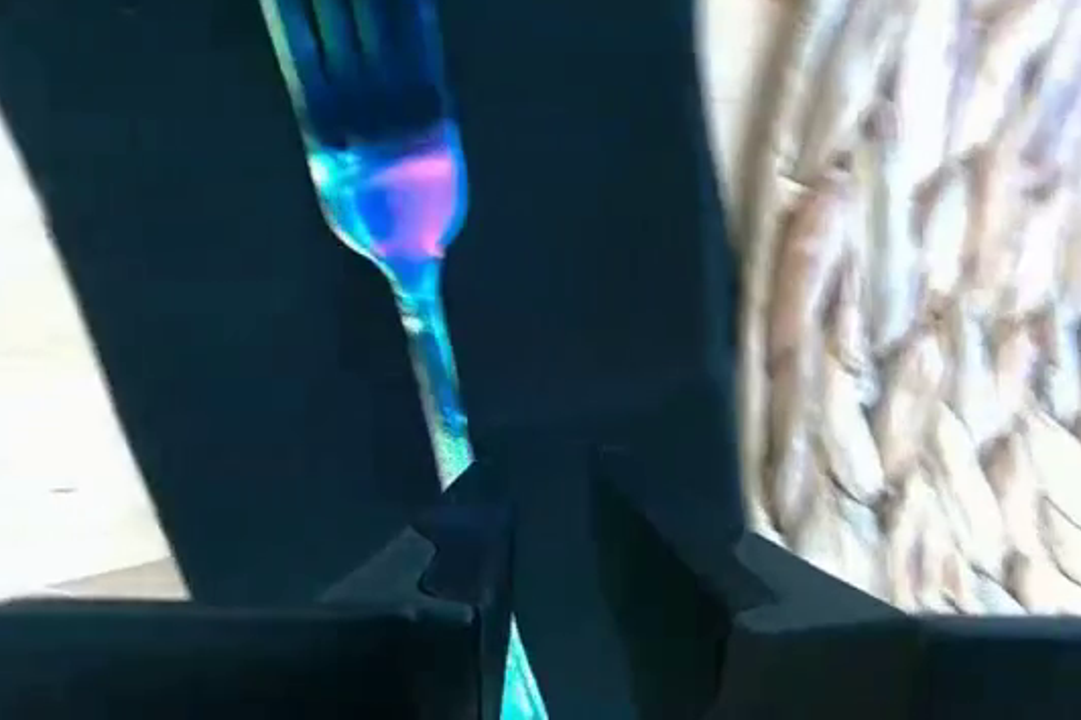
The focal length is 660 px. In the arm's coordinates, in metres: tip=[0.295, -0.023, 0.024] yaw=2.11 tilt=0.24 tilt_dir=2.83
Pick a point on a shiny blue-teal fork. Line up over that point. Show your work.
Shiny blue-teal fork: at (356, 35)
Where the gripper would land: (505, 435)
Error right in the image: about -0.026 m
Error up in the image: about 0.069 m
Image right, in the arm's axes = (cos(yaw), sin(yaw)) = (cos(2.11), sin(2.11)) = (-0.513, 0.858)
Image up, in the arm's axes = (-sin(yaw), cos(yaw)) = (-0.858, -0.513)
Move = error right * image right + error up * image up = -0.026 * (-0.513, 0.858) + 0.069 * (-0.858, -0.513) = (-0.046, -0.058) m
New position = tip + move = (0.295, -0.023) + (-0.046, -0.058) = (0.249, -0.081) m
Distance to move = sqrt((-0.046)^2 + (-0.058)^2) = 0.074 m
Lined up before the move (within 0.02 m)? 0.074 >= 0.02, so no
